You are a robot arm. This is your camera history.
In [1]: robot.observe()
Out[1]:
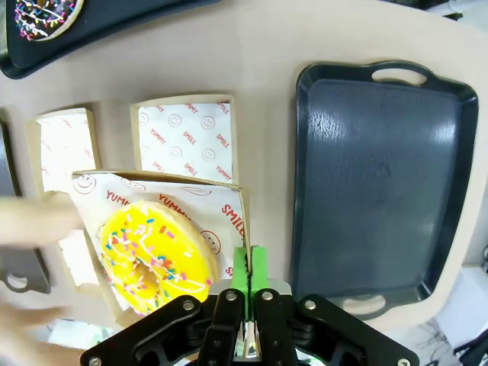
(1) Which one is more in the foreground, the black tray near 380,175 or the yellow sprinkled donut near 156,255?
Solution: the yellow sprinkled donut
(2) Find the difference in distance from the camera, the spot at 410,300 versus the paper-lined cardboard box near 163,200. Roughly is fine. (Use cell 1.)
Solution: around 286 millimeters
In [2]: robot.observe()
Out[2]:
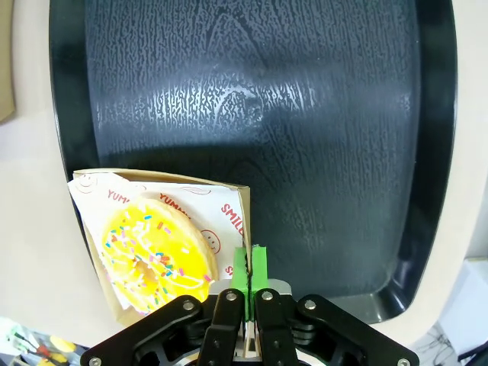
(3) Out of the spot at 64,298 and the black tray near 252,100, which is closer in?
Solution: the black tray near 252,100
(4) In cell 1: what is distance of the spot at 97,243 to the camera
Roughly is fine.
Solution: around 154 millimeters
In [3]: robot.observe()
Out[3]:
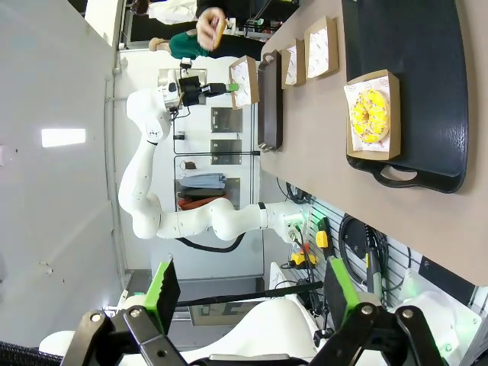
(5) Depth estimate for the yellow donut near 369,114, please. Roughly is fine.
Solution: around 418 millimeters
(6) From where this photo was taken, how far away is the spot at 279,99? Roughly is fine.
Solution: around 956 millimeters
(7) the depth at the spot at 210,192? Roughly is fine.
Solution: around 4397 millimeters
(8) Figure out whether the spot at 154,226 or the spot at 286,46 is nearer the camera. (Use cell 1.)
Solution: the spot at 154,226
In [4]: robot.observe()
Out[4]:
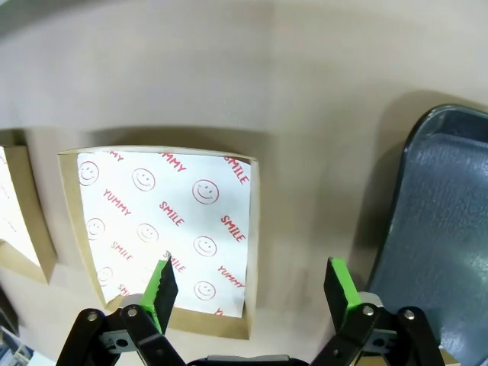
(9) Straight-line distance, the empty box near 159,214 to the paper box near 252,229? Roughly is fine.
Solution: around 66 millimeters
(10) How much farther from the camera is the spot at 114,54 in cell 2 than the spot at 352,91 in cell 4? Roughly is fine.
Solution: 25 millimeters
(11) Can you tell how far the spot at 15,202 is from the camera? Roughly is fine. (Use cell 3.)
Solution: around 1590 millimeters
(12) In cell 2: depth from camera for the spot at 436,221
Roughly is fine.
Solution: around 181 millimeters
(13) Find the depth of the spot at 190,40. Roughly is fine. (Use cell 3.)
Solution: around 2550 millimeters
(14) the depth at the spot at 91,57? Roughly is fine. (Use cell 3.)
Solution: around 2978 millimeters
